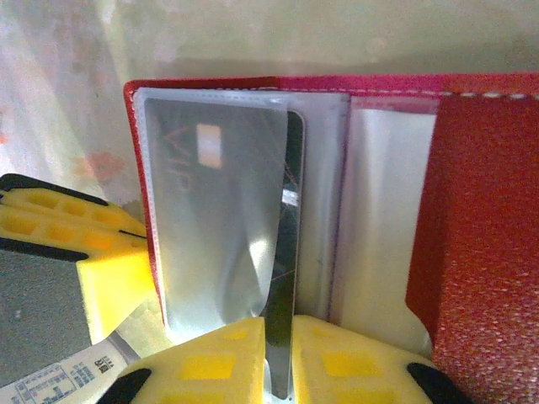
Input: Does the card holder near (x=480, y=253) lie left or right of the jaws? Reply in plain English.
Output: To bring the tool in line with the card holder near (x=480, y=253), nudge it right.
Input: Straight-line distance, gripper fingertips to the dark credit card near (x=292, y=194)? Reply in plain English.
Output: Measured from the fingertips, the dark credit card near (x=292, y=194) is 41 millimetres away.
